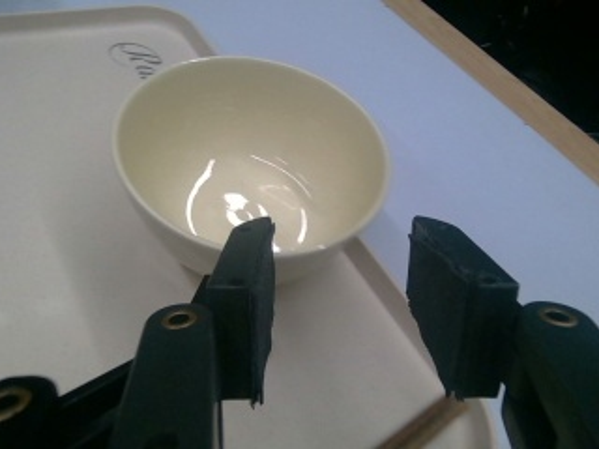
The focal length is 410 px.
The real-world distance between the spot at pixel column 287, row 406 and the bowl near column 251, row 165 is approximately 0.13 m.
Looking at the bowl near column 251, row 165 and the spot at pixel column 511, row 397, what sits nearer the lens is the spot at pixel column 511, row 397.
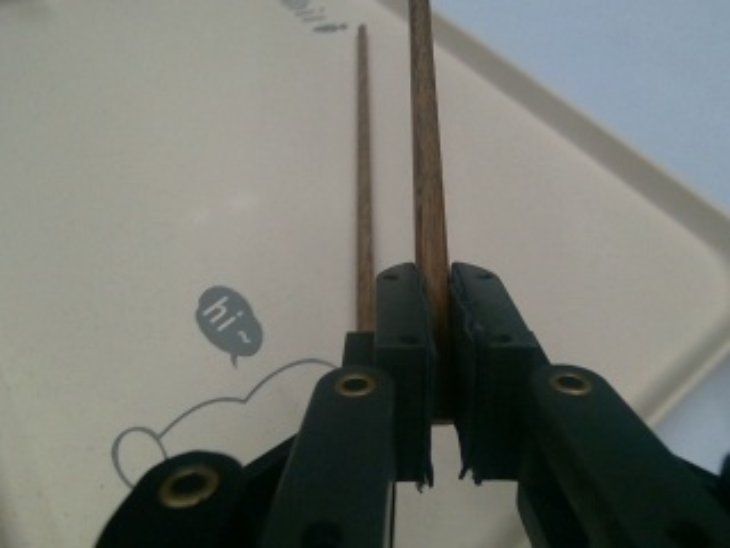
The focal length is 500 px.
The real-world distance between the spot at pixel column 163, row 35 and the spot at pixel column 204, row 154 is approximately 0.10 m.
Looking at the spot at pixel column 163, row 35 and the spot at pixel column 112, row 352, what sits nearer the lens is the spot at pixel column 112, row 352.
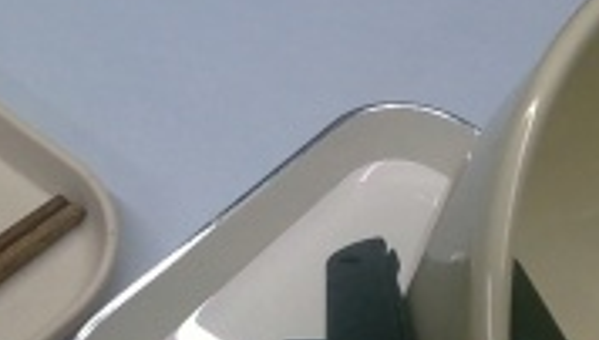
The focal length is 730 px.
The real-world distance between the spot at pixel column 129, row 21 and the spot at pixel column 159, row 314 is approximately 0.13 m.
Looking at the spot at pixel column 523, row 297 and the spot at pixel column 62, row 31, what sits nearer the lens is the spot at pixel column 523, row 297.
